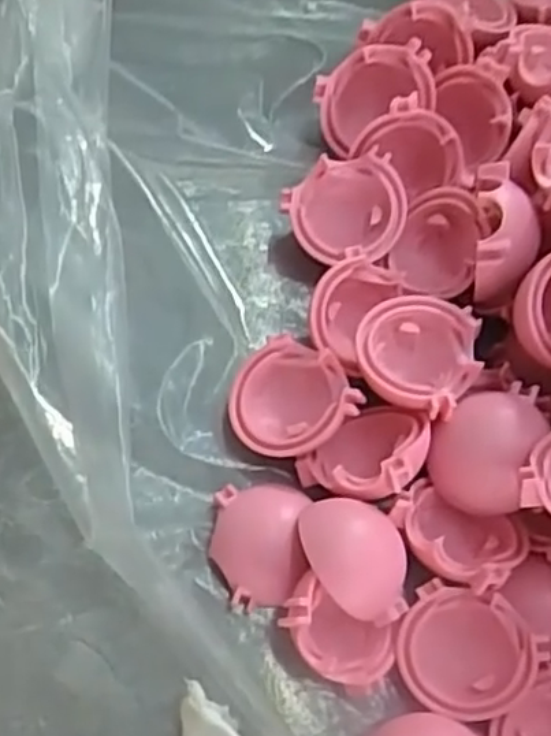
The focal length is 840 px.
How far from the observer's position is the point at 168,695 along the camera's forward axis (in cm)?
18.5

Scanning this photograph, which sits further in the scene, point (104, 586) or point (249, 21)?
point (249, 21)

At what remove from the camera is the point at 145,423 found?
0.693ft

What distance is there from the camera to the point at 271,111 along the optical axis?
0.837ft

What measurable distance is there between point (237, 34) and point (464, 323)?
0.113m

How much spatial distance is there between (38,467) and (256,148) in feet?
0.362

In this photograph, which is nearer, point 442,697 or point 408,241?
point 442,697

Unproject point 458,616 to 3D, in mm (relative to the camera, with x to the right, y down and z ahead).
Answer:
(43, 58, 193)

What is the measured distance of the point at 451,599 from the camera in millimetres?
193

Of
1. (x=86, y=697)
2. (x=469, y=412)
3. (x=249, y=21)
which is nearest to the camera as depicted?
(x=86, y=697)

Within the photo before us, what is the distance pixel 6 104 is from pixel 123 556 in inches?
4.43

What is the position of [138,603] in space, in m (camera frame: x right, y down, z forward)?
(-0.033, 0.057, 0.194)

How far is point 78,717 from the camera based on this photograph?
7.09 inches

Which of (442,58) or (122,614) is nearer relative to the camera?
(122,614)

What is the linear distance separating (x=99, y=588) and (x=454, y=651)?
85 millimetres

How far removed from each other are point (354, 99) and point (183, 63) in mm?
50

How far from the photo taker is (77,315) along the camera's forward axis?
186 mm

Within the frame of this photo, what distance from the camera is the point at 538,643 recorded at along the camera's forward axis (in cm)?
18.3

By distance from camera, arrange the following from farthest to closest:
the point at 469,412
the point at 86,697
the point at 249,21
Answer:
1. the point at 249,21
2. the point at 469,412
3. the point at 86,697

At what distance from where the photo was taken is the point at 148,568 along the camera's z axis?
0.648 feet

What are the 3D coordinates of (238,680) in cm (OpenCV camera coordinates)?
(-0.9, 7.5, 19.0)

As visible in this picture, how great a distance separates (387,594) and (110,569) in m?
0.066

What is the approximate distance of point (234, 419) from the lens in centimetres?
20.8
